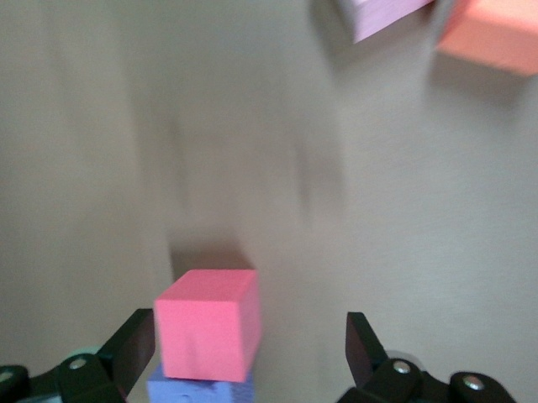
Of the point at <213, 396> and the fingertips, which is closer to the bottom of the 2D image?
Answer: the point at <213, 396>
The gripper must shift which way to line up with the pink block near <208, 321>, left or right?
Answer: left
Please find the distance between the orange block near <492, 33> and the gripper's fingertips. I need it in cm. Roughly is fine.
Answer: 20 cm
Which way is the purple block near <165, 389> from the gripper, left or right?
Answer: left
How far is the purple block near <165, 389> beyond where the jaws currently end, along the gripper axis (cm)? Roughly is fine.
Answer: 6 cm
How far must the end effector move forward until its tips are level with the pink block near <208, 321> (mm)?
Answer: 51 mm
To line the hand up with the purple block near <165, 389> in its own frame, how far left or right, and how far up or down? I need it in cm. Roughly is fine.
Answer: 7 cm left and 8 cm down
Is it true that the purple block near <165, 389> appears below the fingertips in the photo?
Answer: yes
